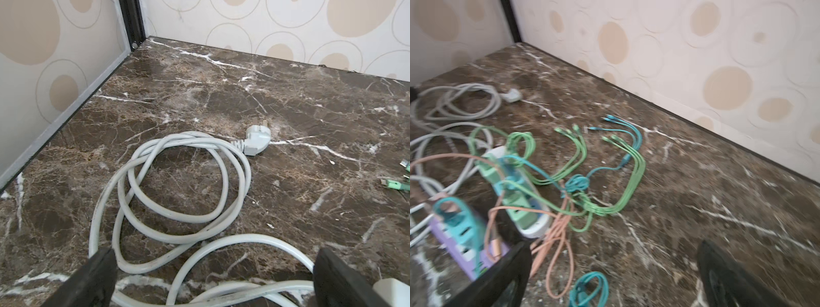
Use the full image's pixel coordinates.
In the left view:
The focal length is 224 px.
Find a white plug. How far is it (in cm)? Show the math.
Location: (256, 140)
Endpoints: (246, 131), (264, 149)
Size in pixels = √((264 − 246)² + (149 − 131)²) = 25 px
Real size ≈ 3.1 cm
Depth = focal length × real size ÷ size in pixels = 224 × 3.1 ÷ 25 = 27.8 cm
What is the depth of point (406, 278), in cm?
20.5
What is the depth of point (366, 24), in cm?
40.5
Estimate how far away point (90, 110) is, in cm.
33.0
